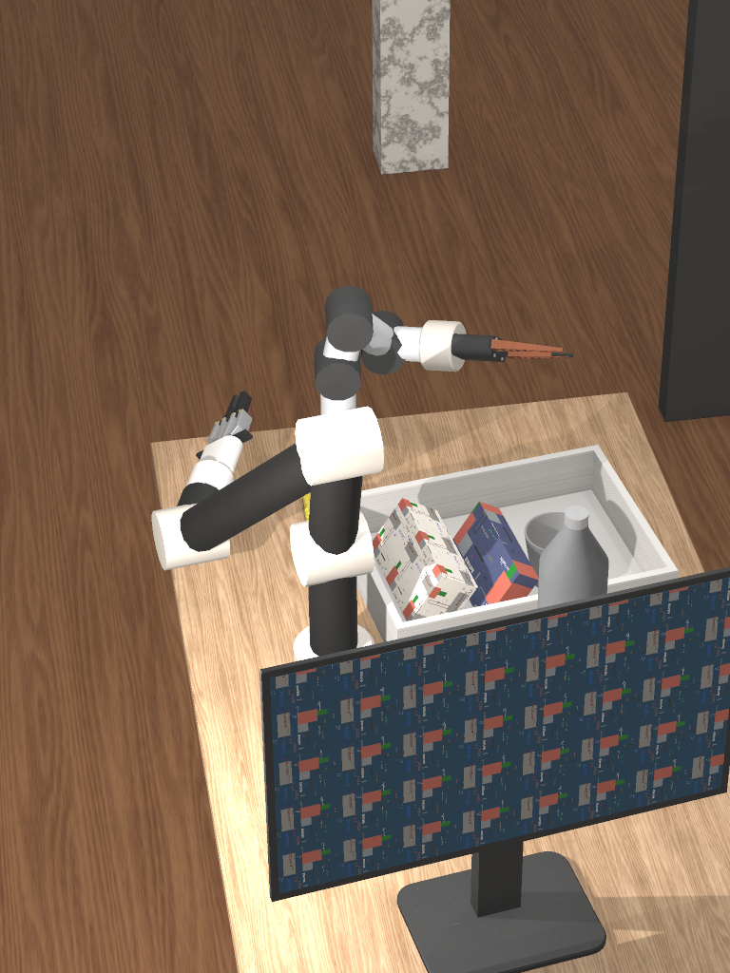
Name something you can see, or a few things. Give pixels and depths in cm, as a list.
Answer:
- monitor (496, 760): 286.6 cm

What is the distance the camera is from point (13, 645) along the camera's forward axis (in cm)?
466.5

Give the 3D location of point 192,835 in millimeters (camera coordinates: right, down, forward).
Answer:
(-291, 589, 4275)

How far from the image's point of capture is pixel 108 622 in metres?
4.713

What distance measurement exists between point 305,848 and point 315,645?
547 millimetres

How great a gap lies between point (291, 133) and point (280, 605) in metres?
2.834

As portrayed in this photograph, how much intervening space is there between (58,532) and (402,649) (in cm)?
230.1

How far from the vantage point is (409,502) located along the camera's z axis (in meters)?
3.517

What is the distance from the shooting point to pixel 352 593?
3.312 metres

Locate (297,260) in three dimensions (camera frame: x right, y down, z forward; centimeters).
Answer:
(-15.1, -50.7, 569.5)

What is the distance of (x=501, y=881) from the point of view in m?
3.006

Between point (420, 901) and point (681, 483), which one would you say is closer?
point (420, 901)

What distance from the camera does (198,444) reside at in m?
3.805

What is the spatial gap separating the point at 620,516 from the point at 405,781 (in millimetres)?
873

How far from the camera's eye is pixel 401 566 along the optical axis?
11.374 feet

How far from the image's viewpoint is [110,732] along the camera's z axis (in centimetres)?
447.9

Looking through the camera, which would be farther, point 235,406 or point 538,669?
point 235,406

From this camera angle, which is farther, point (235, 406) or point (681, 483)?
point (681, 483)
